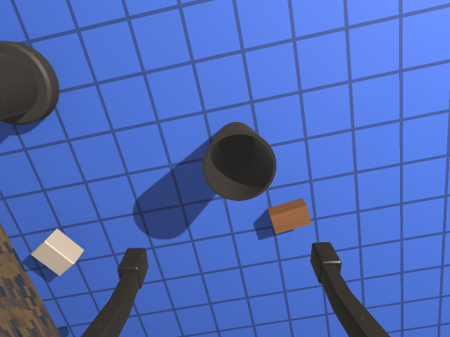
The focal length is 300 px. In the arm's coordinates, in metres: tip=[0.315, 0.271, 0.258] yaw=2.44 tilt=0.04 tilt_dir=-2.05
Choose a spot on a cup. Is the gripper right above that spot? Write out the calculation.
Cup: at (238, 163)
Where the gripper would land: (226, 135)
Gap right in the image ~ 0.013 m
Gap up in the image ~ -0.032 m
Image right, in the arm's axes = (cos(yaw), sin(yaw)) = (cos(2.44), sin(2.44)) = (-0.764, 0.645)
Image up, in the arm's axes = (-sin(yaw), cos(yaw)) = (-0.645, -0.764)
Move = gap right * image right + gap up * image up = 0.013 * (-0.764, 0.645) + (-0.032) * (-0.645, -0.764) = (0.011, 0.033) m
Goal = tip + move = (0.315, 0.271) + (0.011, 0.033) = (0.326, 0.304) m
Length of the move = sqrt(0.011**2 + 0.033**2) = 0.035 m
Lined up (within 0.02 m)? 0.035 >= 0.02, so no
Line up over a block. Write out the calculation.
Block: at (289, 216)
Where the gripper would land: (226, 135)
Gap right in the image ~ 0.076 m
Gap up in the image ~ -0.104 m
Image right, in the arm's axes = (cos(yaw), sin(yaw)) = (cos(2.44), sin(2.44)) = (-0.764, 0.645)
Image up, in the arm's axes = (-sin(yaw), cos(yaw)) = (-0.645, -0.764)
Move = gap right * image right + gap up * image up = 0.076 * (-0.764, 0.645) + (-0.104) * (-0.645, -0.764) = (0.009, 0.128) m
Goal = tip + move = (0.315, 0.271) + (0.009, 0.128) = (0.324, 0.399) m
Length of the move = sqrt(0.009**2 + 0.128**2) = 0.128 m
Lined up before the move (within 0.02 m)? 0.128 >= 0.02, so no
